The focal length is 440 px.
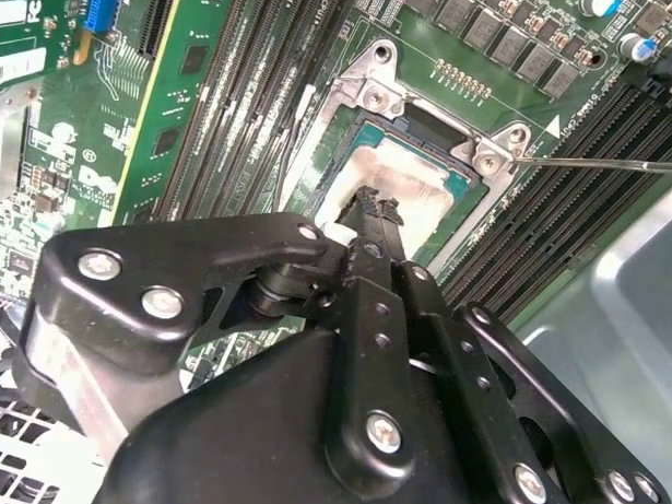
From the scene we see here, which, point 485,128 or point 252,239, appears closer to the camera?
point 252,239

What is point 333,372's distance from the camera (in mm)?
75

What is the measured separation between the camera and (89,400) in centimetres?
6.2

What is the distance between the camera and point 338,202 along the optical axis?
6.53 inches

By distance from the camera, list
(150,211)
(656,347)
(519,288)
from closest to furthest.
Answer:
(656,347)
(150,211)
(519,288)

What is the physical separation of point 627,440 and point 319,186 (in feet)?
0.443

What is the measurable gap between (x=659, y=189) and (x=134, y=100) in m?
0.198

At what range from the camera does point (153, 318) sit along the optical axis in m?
0.065

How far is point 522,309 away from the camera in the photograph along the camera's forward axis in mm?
195

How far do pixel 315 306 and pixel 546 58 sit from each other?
0.105 meters

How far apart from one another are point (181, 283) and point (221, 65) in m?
0.099

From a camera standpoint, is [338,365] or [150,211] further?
[150,211]

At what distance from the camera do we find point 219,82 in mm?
148

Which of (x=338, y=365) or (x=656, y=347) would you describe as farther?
(x=656, y=347)

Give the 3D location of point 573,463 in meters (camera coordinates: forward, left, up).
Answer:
(0.087, -0.048, -0.043)

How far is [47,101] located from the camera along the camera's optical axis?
0.159 metres

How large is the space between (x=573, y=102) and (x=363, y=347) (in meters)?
0.123

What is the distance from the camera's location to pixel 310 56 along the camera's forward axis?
143 mm

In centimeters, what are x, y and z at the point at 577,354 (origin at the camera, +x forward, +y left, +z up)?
(17.0, -9.5, -4.1)

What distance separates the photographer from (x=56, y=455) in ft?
0.772

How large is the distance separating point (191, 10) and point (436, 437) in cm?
12.0

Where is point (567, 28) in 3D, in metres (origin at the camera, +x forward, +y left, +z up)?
(0.134, -0.073, 0.070)

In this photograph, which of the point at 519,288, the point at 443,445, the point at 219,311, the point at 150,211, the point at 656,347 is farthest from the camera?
the point at 519,288
